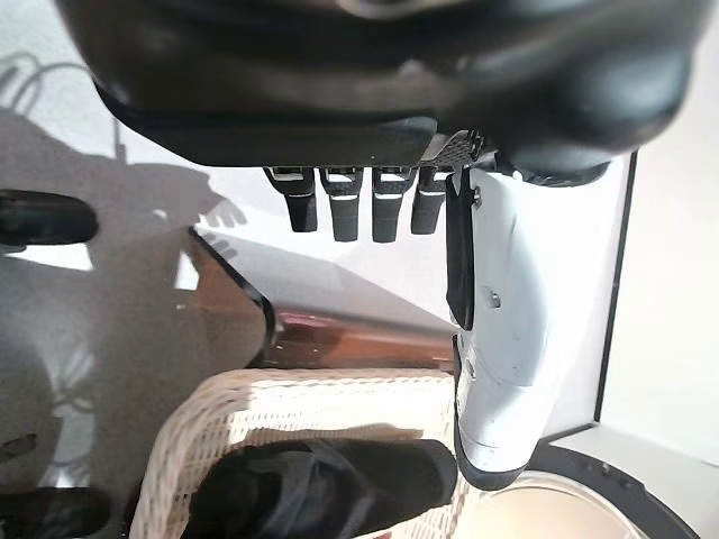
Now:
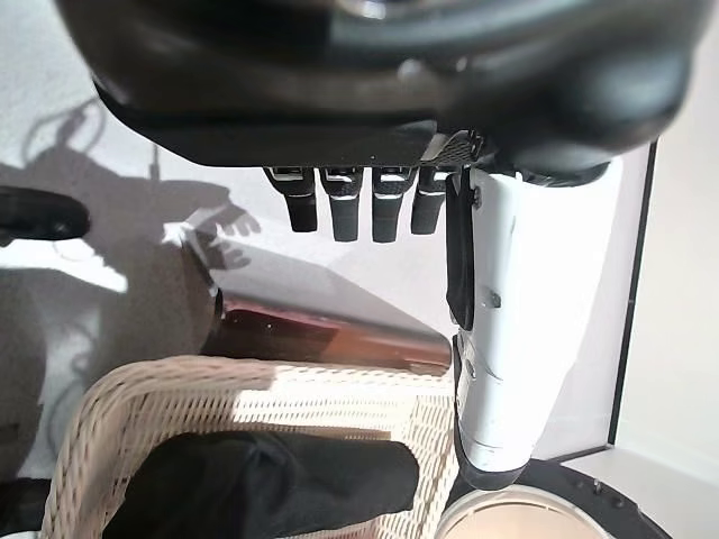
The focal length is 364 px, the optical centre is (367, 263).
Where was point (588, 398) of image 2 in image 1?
[576, 379]
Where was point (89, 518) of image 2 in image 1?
[164, 537]
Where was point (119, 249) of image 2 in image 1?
[130, 251]
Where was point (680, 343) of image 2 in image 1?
[662, 325]
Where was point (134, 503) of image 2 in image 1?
[208, 522]
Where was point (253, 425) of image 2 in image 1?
[303, 432]
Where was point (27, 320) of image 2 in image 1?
[38, 328]
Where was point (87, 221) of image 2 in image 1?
[96, 223]
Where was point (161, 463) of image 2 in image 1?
[228, 479]
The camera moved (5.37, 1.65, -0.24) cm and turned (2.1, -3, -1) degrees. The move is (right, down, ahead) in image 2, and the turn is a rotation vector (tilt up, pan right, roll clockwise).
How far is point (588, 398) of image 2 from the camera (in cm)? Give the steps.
Same point in image 1: (576, 379)
Lens distortion: small
Corrected for the turn = (576, 379) rotated by (-2.1, 3, 1) degrees = (603, 402)
Shift in x = 603 - 588 = 15 px
Pixels from centre = 603 - 367 = 236 px
Depth = (focal length * move right - pixels from centre * move ahead) / shift = (364 * 5.37 - 236 * (-0.24)) / 15 = (1954.68 - (-56.64)) / 15 = 2011.32 / 15 = 134.1 cm
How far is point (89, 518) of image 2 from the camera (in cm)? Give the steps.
Same point in image 1: (164, 537)
Lens distortion: small
Corrected for the turn = (164, 537) rotated by (-2.1, 3, 1) degrees = (178, 547)
Shift in x = 178 - 89 = 89 px
Pixels from centre = 178 - 367 = -189 px
Depth = (focal length * move right - pixels from centre * move ahead) / shift = (364 * 5.37 - (-189) * (-0.24)) / 89 = (1954.68 - 45.36) / 89 = 1909.32 / 89 = 21.5 cm
